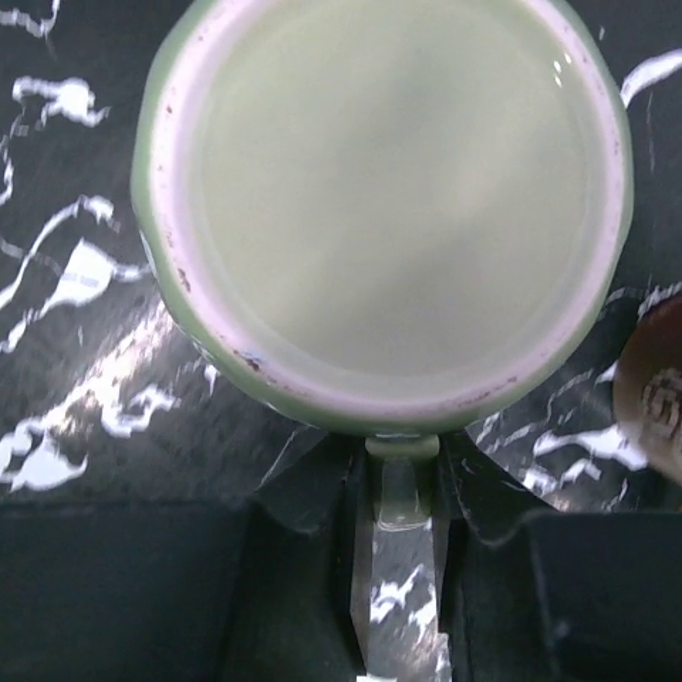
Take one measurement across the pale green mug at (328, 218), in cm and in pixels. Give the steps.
Actual size ~ 8.1 cm
Edges: (137, 218), (631, 218)
Apparent size = 631 - 137 = 494 px
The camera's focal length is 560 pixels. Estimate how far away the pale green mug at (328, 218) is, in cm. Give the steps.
Distance from the camera = focal length * actual size / apparent size = 560 * 8.1 / 494 = 9.2 cm
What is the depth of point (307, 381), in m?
0.090
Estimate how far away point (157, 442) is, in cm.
17.3
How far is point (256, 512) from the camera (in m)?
0.041
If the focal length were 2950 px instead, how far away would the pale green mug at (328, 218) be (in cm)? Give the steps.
Distance from the camera = focal length * actual size / apparent size = 2950 * 8.1 / 494 = 48.4 cm
